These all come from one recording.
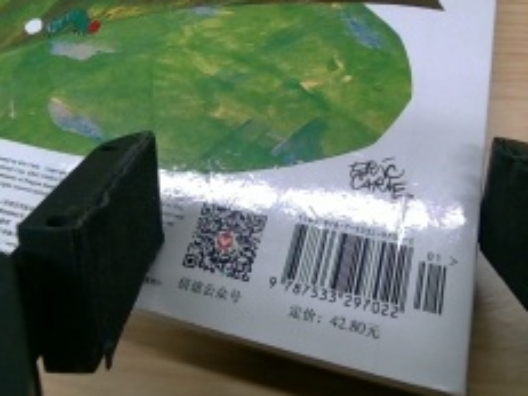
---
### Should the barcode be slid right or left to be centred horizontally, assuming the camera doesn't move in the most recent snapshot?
left

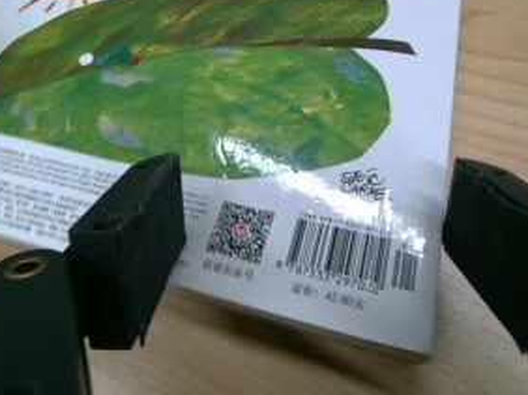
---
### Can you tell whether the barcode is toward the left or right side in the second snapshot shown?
right

